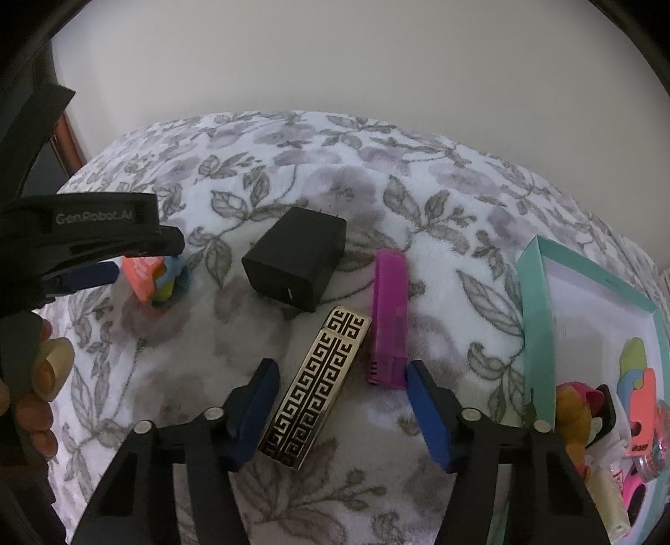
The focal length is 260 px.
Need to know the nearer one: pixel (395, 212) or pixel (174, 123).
pixel (395, 212)
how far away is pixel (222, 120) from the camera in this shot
0.310 m
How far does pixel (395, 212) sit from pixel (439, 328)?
0.093 m
